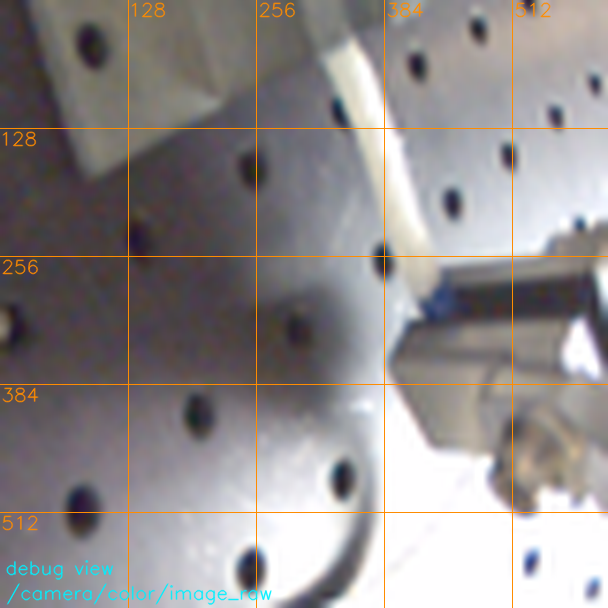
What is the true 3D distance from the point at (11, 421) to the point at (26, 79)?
4.0 centimetres
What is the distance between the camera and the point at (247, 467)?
14.2 centimetres
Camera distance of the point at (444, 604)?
17.6 centimetres
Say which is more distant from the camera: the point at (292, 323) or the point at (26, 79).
the point at (292, 323)
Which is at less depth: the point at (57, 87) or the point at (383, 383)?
the point at (57, 87)
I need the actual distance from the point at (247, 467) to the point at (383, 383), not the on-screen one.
3.6 centimetres
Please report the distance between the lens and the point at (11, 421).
11.5 centimetres
